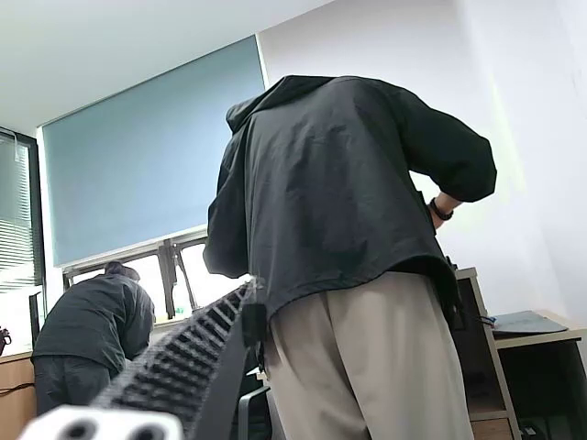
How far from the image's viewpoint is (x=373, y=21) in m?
2.098

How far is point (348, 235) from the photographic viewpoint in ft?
2.166

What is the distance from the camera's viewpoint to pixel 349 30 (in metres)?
2.142

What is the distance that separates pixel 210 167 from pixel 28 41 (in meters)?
1.174

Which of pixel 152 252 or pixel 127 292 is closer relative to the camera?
pixel 127 292

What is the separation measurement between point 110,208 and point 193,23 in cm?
124.5

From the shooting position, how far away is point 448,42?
1.936m

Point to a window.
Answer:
(206,273)

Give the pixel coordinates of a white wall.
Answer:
(537,110)

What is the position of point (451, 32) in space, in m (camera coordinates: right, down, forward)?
(0.778, -0.840, 1.934)

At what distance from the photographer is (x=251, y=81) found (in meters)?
2.356

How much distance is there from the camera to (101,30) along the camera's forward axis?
2.246 metres

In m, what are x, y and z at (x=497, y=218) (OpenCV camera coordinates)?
(0.931, 0.018, 1.819)

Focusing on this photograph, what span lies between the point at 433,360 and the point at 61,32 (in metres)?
2.447

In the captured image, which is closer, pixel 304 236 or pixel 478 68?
pixel 304 236

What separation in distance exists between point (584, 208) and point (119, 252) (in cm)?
243.7

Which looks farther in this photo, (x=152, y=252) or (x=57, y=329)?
(x=152, y=252)

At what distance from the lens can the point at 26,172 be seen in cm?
298.0

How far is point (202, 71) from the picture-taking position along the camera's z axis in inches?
98.43
